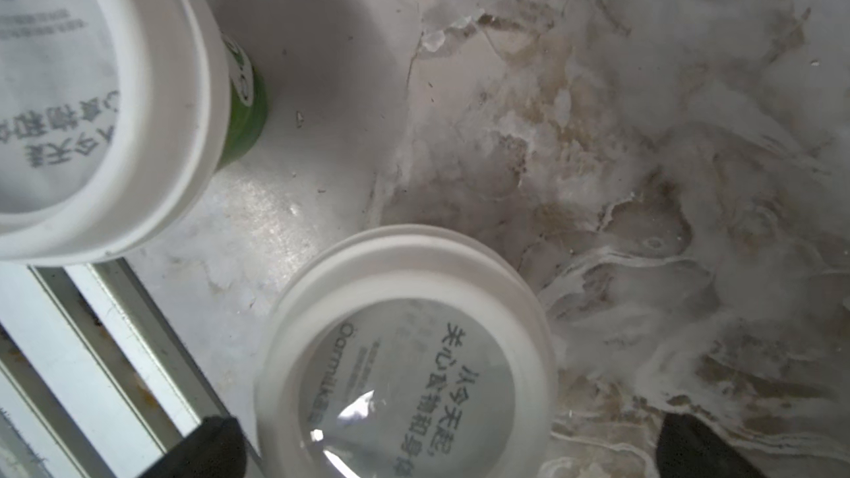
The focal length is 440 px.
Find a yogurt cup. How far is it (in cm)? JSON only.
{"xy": [405, 393], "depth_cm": 10.8}
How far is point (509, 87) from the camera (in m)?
0.168
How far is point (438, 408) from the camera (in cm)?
10.9
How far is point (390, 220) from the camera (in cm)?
17.0
